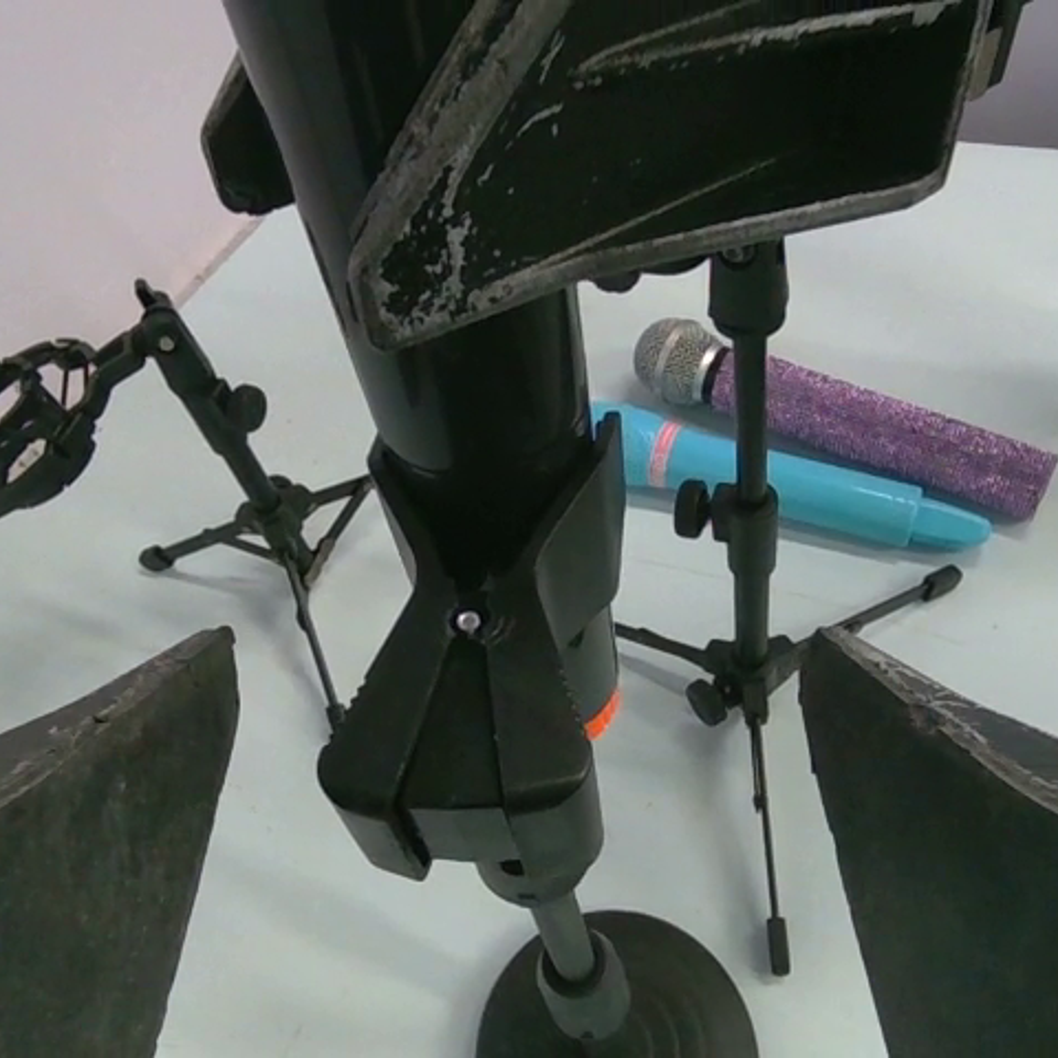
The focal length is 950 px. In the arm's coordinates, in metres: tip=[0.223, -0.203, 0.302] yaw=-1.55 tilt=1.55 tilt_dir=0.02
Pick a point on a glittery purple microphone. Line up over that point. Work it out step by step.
Glittery purple microphone: at (887, 424)
Spot straight below the gripper: (519, 651)
Offset right in the picture ≈ 0.144 m
Offset up in the picture ≈ 0.281 m
Picture right, in the arm's axes = (cos(yaw), sin(yaw)) = (cos(-1.55), sin(-1.55)) = (0.021, -1.000)
Picture up, in the arm's axes = (-sin(yaw), cos(yaw)) = (1.000, 0.021)
Move = offset right * picture right + offset up * picture up = 0.144 * (0.021, -1.000) + 0.281 * (1.000, 0.021) = (0.284, -0.138) m
Target = tip + move = (0.223, -0.203) + (0.284, -0.138) = (0.507, -0.341) m
Length of the move = sqrt(0.284^2 + (-0.138)^2) = 0.316 m
Lined up already (within 0.02 m)? 0.316 >= 0.02, so no
